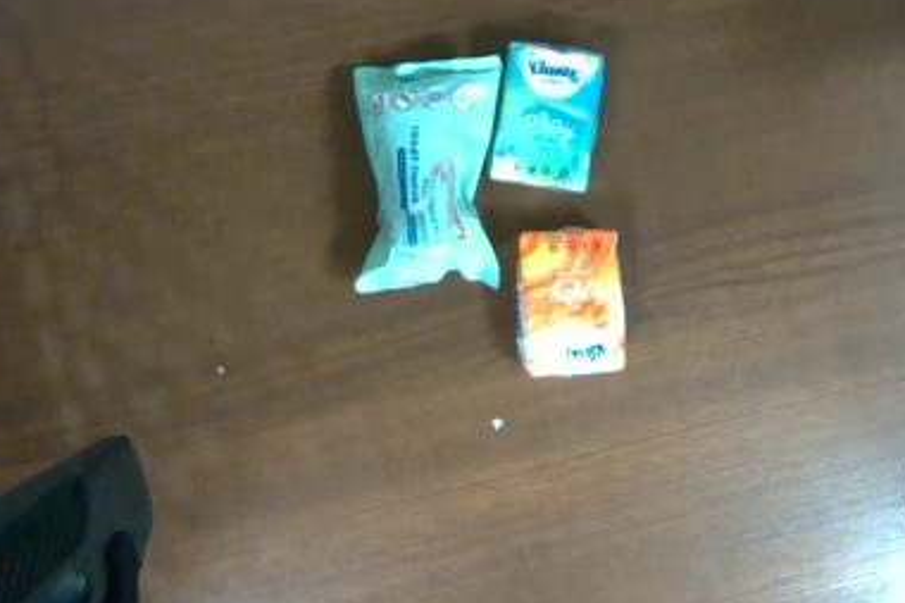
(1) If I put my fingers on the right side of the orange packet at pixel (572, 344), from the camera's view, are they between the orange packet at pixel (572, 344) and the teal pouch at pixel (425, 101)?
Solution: no
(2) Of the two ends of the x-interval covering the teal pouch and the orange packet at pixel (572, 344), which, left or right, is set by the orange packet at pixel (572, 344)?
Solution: right
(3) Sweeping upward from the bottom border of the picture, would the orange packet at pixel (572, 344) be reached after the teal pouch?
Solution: no
